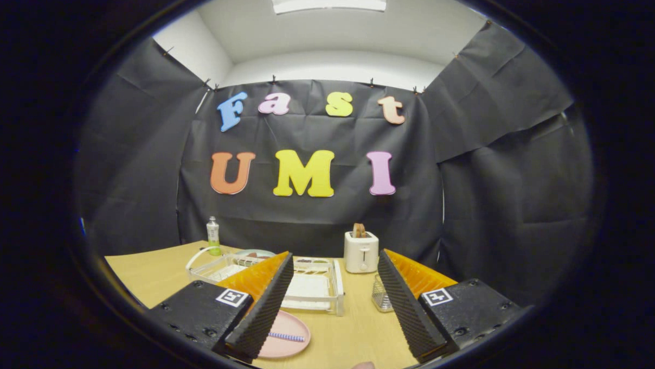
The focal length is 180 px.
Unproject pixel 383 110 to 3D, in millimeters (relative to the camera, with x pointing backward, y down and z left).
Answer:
(-1108, -615, -393)

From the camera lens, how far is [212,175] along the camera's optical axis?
0.940 metres

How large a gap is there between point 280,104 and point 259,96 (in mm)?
215

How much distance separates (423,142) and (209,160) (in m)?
1.445

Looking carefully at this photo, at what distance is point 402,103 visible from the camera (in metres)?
1.111

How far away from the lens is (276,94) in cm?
106.1

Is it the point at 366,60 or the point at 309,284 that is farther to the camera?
the point at 366,60

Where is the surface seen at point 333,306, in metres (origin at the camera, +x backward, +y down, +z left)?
(-0.313, 0.331, -0.009)

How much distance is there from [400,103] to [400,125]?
0.814 ft

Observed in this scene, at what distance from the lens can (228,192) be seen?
931mm

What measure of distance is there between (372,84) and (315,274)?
1498 millimetres

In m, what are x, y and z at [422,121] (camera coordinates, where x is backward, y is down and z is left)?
(-1.062, -0.530, -0.688)

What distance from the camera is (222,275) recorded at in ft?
1.342

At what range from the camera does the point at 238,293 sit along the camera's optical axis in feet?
0.207

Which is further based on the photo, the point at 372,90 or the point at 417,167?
the point at 372,90

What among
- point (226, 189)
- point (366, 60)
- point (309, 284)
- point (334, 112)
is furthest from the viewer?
point (366, 60)

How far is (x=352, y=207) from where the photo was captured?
3.149ft

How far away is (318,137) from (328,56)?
109.1cm

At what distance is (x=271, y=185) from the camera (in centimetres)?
96.4

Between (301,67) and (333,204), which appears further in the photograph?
(301,67)

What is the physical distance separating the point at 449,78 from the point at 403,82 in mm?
517

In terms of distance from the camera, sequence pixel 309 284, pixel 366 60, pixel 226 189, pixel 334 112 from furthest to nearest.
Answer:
1. pixel 366 60
2. pixel 334 112
3. pixel 226 189
4. pixel 309 284

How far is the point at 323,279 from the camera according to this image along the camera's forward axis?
0.490 meters
